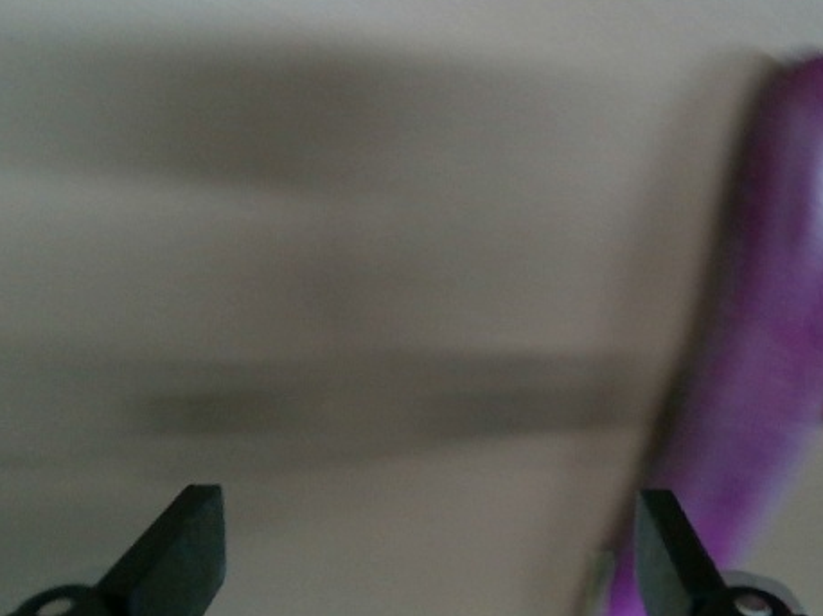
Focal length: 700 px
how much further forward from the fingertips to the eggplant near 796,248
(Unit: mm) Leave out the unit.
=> 33
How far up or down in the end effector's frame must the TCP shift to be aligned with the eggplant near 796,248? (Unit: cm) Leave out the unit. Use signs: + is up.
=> 6
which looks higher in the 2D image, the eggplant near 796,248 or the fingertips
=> the eggplant near 796,248
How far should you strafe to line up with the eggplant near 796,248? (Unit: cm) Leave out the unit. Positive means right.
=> 10
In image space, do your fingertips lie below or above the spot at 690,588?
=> above
